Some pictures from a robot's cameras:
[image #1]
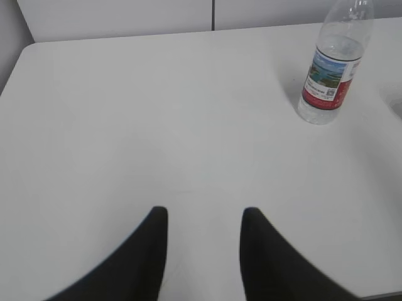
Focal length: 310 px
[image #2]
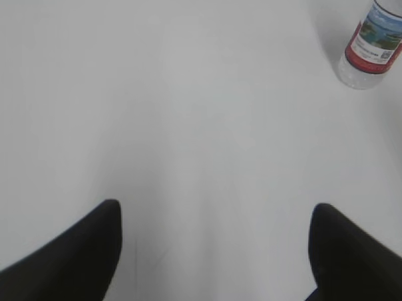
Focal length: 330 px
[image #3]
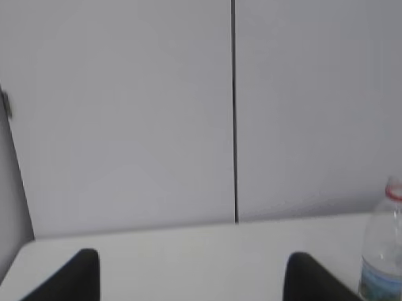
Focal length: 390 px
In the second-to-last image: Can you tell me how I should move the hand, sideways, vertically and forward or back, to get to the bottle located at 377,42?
Measured from the fingertips in the gripper frame, the bottle located at 377,42 lies 186 millimetres to the right, 32 millimetres up and 292 millimetres forward.

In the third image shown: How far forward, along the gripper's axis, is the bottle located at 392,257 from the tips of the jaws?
The gripper's remaining advance to be level with the bottle located at 392,257 is 257 millimetres.

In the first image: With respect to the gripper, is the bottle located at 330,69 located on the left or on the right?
To bring the tool in line with the bottle located at 330,69, nudge it right.

